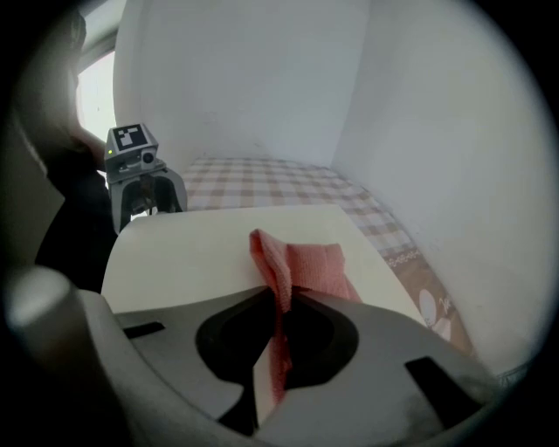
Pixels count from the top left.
Prompt: What distance separates the surface at (242,235) from the camera, in metres? Roughly is fine. Number only.
Response: 0.15

Prompt: Which of these two is further from the camera: the surface at (378,276), the surface at (229,197)?
Response: surface at (229,197)

Prompt: Distance of the surface at (219,127) from the lens, in metres? Roughly is fine. Number only.
Response: 0.45

Prompt: Between the surface at (378,276) and the surface at (175,186), how far is it, in metres? Roughly is fine. Number only.
Response: 0.31

Prompt: Looking at this photo, what's the depth of the surface at (230,276), in metres? Roughly is fine. Number only.
Response: 0.11

Prompt: How far from the camera would you say the surface at (328,178) is, in metres? Roughly is fine. Number only.
Response: 0.48

